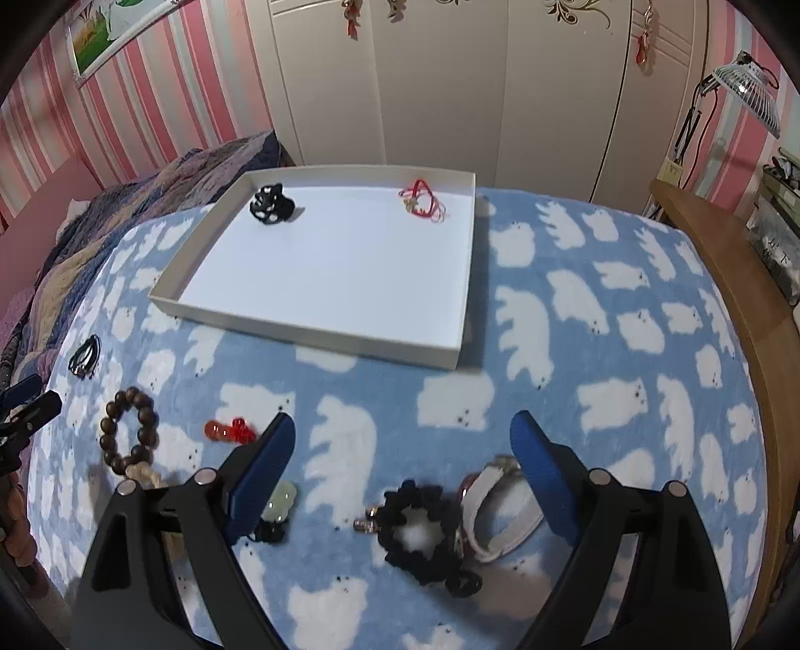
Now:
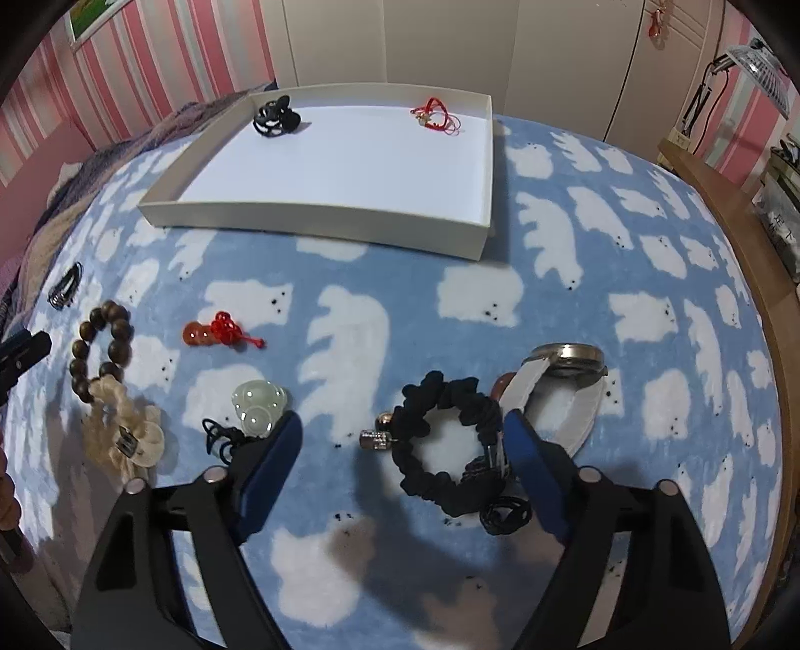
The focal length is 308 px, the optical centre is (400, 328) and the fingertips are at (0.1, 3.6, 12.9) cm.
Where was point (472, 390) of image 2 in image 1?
[436, 497]
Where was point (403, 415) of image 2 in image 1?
[385, 511]
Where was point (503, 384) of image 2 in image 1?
[468, 484]
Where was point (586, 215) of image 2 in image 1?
[563, 304]
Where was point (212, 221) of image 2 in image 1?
[219, 322]
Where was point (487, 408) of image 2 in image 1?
[448, 509]
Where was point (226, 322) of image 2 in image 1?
[241, 426]
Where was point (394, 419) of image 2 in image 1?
[378, 513]
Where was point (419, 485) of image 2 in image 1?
[399, 559]
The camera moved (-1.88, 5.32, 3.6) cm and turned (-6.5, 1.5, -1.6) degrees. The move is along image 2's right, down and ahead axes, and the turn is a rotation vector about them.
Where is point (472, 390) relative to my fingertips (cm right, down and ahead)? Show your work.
In image 1: (436, 497)
Lens distortion: too large to triangulate
Depth ≈ 14.5 cm
Right of the camera = (x − centre x) × depth ÷ focal length = (472 − 400) × 14.5 ÷ 308 = 3.4 cm
Down from the camera = (y − centre y) × depth ÷ focal length = (390 − 328) × 14.5 ÷ 308 = 2.9 cm
Offset = (right, down, depth) − fingertips = (3.4, 2.9, 14.5) − (0.1, 3.6, 12.9) = (3.3, -0.7, 1.6) cm
If I closed now, would that point be between the fingertips? no
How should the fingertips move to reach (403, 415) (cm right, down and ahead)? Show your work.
In image 1: (385, 511)
Lens distortion: too large to triangulate
Depth ≈ 14.3 cm
Right of the camera = (x − centre x) × depth ÷ focal length = (403 − 400) × 14.3 ÷ 308 = 0.1 cm
Down from the camera = (y − centre y) × depth ÷ focal length = (415 − 328) × 14.3 ÷ 308 = 4.0 cm
Offset = (right, down, depth) − fingertips = (0.1, 4.0, 14.3) − (0.1, 3.6, 12.9) = (0.0, 0.4, 1.4) cm
If I closed now, would that point be between the fingertips? maybe
